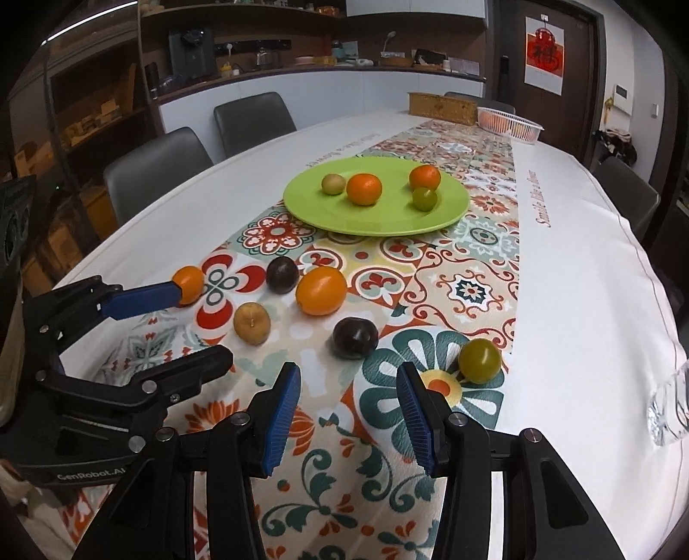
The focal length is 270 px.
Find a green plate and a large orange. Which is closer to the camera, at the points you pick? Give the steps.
Green plate: at (393, 216), depth ≈ 27.0 cm
Large orange: at (321, 290), depth ≈ 17.5 cm
Comparison: 17.5 < 27.0
Closer to the camera: large orange
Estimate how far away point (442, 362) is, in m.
0.160
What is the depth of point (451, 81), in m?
1.269
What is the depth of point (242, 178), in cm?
40.6
